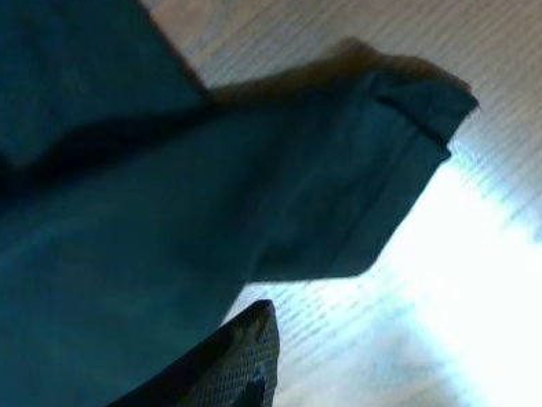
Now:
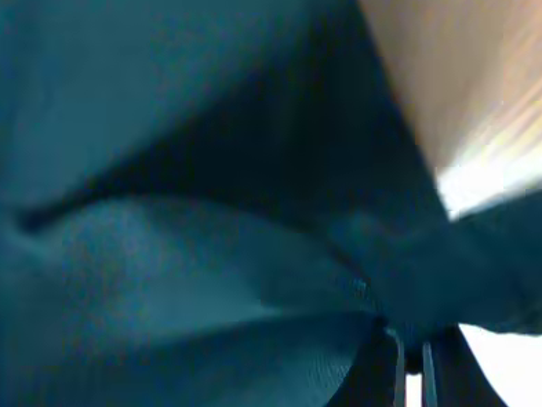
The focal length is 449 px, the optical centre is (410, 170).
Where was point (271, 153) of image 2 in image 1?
[144, 298]
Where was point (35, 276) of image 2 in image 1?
out of view
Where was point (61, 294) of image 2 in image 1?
out of view
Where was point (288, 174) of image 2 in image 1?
[170, 313]
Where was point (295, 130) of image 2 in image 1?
[173, 273]
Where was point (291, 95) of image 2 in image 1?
[162, 241]
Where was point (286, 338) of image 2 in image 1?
out of view
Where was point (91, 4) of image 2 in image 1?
out of view
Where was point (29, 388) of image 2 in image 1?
out of view
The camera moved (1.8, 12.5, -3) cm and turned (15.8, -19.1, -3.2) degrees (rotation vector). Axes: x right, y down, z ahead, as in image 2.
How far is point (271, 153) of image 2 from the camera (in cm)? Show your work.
Match in image 1: (144, 298)
Lens distortion: small
With the camera's turn undone = (144, 298) rotated by (-15.8, 19.1, 3.2) degrees = (291, 408)
Shift in y = 408 - 153 = 255 px
Pixels from centre = 408 - 170 = 238 px
Depth = (focal length * move down - pixels from centre * move ahead) / shift = (449 * 12.5 - 238 * (-3)) / 255 = (5612.5 - (-714)) / 255 = 6326.5 / 255 = 24.8 cm
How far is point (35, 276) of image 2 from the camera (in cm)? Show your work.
Match in image 1: out of view, so can't triangulate
Estimated depth ~ 27.1 cm
